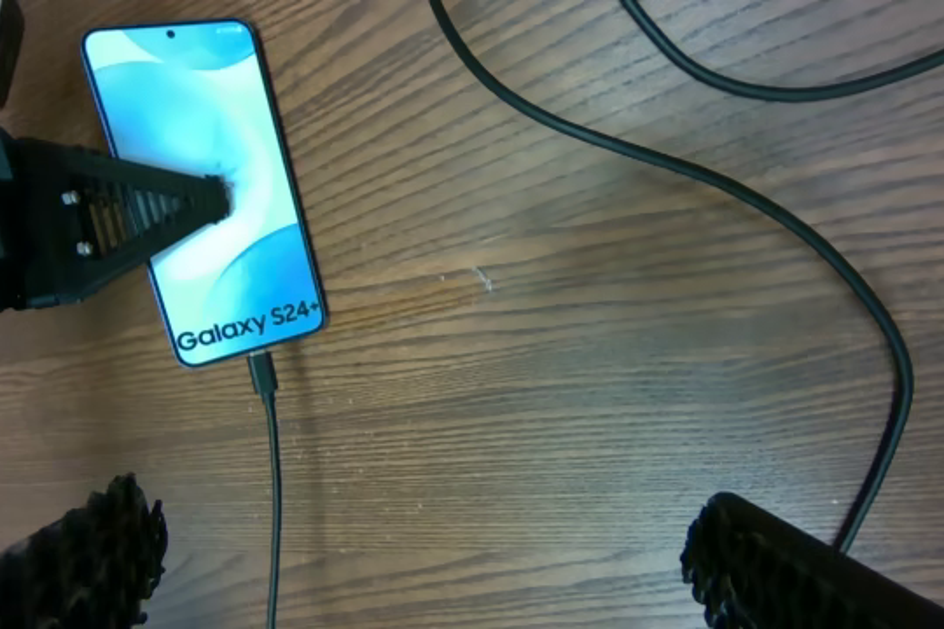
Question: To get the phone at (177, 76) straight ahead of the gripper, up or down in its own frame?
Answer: Up.

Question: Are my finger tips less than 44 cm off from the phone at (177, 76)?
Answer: Yes.

